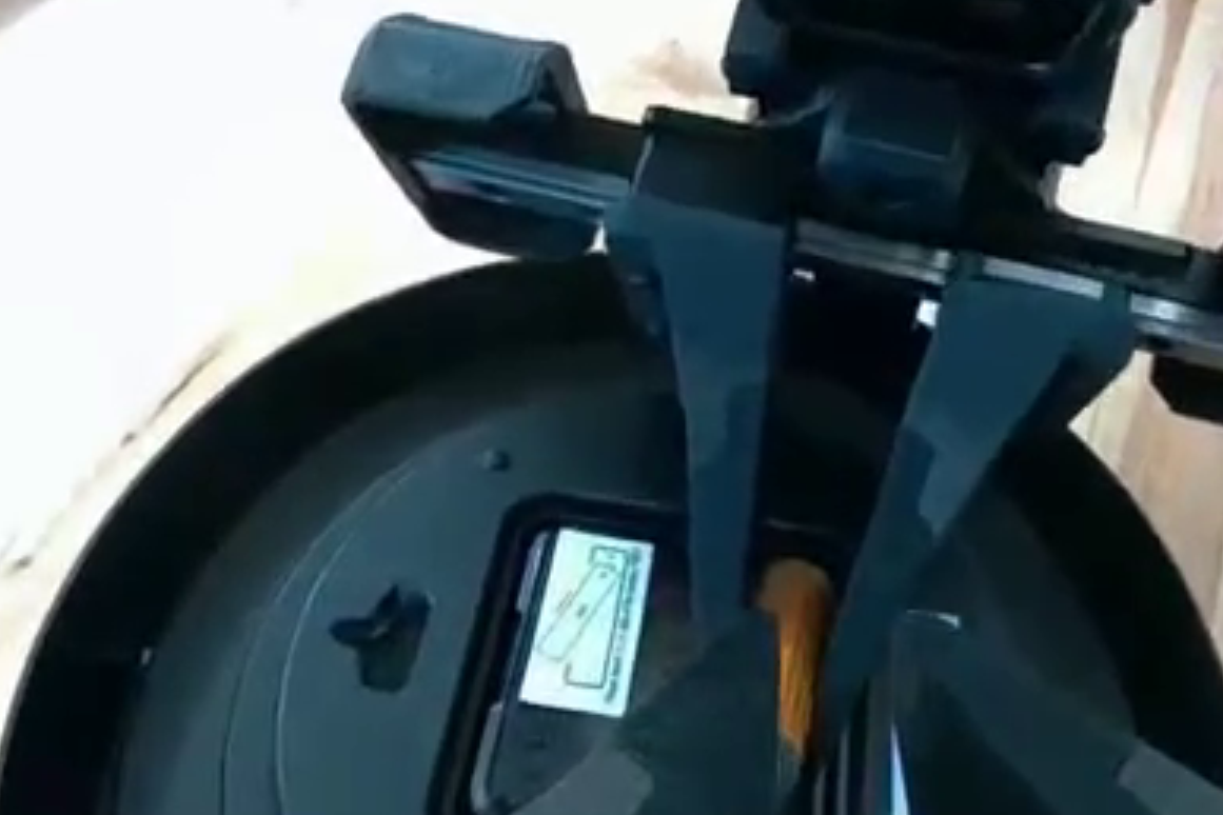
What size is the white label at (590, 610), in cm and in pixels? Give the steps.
Physical size ~ 3.1 cm
Edges: (571, 708), (605, 538)
Size in the image = sqrt((605 - 571)**2 + (708 - 538)**2) = 173 px
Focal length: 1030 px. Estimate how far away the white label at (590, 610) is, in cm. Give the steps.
Depth = focal length * physical size / size in the image = 1030 * 3.1 / 173 = 18.5 cm
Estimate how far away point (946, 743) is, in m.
0.08
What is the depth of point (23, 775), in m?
0.16
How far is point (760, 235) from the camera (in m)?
0.16
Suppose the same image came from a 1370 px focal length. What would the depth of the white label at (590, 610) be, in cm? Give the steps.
Depth = focal length * physical size / size in the image = 1370 * 3.1 / 173 = 24.5 cm
